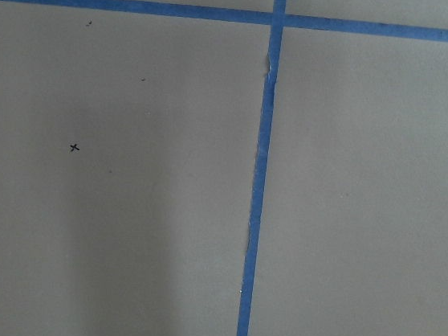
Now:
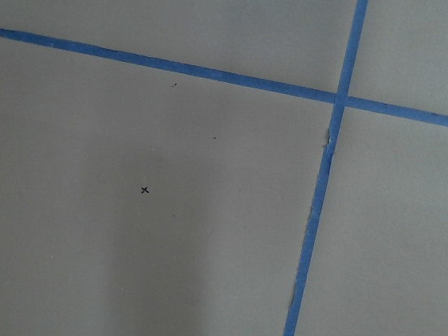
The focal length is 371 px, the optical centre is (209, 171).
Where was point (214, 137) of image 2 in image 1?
[143, 79]
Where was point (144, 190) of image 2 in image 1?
[73, 147]
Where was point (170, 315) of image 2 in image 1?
[122, 276]
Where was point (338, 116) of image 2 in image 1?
[277, 38]
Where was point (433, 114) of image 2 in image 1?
[381, 24]
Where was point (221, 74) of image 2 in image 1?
[140, 5]
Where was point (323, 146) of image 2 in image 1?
[264, 75]
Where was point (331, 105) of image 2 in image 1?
[268, 27]
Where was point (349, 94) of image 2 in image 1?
[287, 12]
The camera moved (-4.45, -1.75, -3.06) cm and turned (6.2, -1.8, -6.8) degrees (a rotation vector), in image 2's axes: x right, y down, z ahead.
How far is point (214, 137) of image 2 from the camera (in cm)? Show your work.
Match in image 1: (143, 79)
Lens distortion: small
Without the rotation = (143, 79) rotated by (-6.2, 1.8, 6.8) degrees = (165, 115)
Disparity in x = 165 - 214 = -49 px
Pixels from centre = 165 - 209 = -44 px
Depth = (focal length * move right - pixels from centre * move ahead) / disparity = (371 * (-4.45) - (-44) * (-3.06)) / (-49) = (-1650.95 - 134.64) / (-49) = -1785.59 / (-49) = 36.4 cm
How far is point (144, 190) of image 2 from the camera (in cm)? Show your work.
Match in image 1: (73, 147)
Lens distortion: small
Without the rotation = (73, 147) rotated by (-6.2, 1.8, 6.8) degrees = (88, 172)
Disparity in x = 88 - 144 = -56 px
Pixels from centre = 88 - 209 = -121 px
Depth = (focal length * move right - pixels from centre * move ahead) / disparity = (371 * (-4.45) - (-121) * (-3.06)) / (-56) = (-1650.95 - 370.26) / (-56) = -2021.21 / (-56) = 36.1 cm
